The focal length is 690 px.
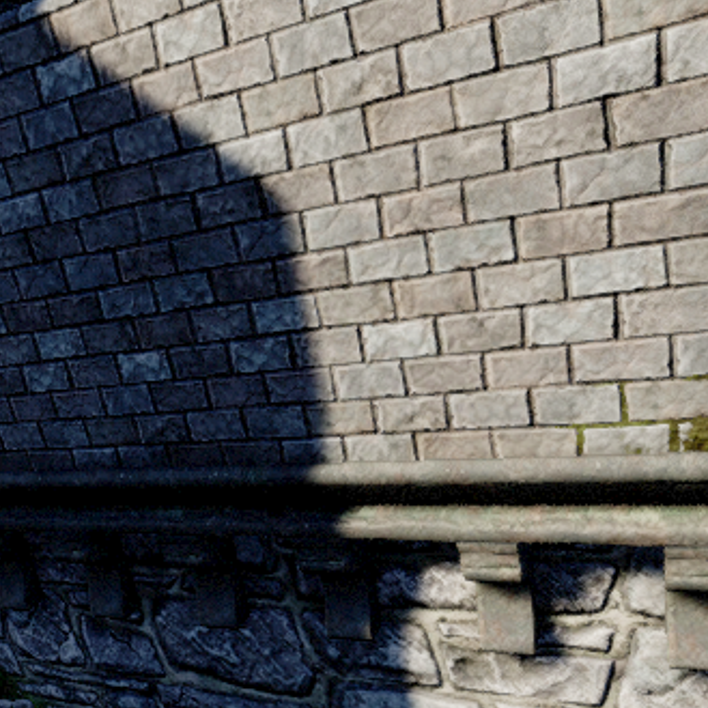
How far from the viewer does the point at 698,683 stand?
3728 millimetres

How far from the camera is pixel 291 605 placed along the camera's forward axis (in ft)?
15.0

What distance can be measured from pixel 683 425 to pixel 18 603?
5063mm

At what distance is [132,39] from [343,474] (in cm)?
232

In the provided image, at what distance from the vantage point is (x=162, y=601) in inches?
197

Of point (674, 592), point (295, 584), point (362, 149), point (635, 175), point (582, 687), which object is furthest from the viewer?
point (295, 584)

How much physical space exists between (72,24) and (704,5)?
2.75 meters

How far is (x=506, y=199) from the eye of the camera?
2993 millimetres

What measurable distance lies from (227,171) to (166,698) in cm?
425

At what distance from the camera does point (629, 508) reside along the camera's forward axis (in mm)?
3267

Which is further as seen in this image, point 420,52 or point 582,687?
point 582,687

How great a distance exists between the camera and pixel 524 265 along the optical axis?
3.03 meters

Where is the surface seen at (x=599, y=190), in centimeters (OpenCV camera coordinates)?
(97, -63, 287)

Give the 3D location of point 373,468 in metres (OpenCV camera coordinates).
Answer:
(0.10, 0.60, 3.47)

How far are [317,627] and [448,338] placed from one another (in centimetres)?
246

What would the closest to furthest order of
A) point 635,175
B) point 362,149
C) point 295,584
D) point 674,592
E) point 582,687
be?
1. point 635,175
2. point 362,149
3. point 674,592
4. point 582,687
5. point 295,584

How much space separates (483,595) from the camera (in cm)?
391

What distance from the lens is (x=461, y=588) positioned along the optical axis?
409 cm

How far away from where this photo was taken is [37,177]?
3791 millimetres

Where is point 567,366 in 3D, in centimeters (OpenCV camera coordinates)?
(93, 8, 307)

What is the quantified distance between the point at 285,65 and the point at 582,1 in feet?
4.01

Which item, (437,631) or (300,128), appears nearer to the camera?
(300,128)

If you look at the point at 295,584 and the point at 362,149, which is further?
the point at 295,584
